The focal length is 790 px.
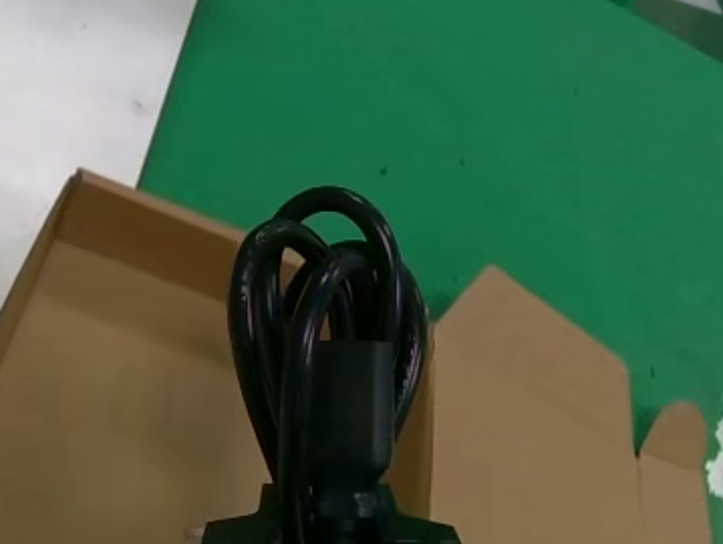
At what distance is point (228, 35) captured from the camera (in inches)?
18.59

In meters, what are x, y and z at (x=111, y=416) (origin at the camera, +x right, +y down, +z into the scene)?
(-0.108, 0.062, 0.337)

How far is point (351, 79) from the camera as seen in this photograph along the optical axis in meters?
0.51

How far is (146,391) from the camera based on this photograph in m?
0.35

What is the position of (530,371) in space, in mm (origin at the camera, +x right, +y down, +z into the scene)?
(86, 51, 421)

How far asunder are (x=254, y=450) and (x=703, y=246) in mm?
406

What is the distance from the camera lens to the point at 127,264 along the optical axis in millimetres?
371

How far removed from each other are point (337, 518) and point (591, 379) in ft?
1.14

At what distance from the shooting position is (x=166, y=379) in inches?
14.10

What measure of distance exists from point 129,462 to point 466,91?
1.154ft

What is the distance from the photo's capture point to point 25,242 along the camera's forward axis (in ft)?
1.15

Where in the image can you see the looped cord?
[321, 313]

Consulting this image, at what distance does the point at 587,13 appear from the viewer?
693 millimetres

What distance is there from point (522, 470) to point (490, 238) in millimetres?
160

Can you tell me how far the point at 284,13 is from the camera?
504 millimetres

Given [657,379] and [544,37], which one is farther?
[544,37]

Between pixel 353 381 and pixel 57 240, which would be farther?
pixel 57 240

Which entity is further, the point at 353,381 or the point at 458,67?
the point at 458,67
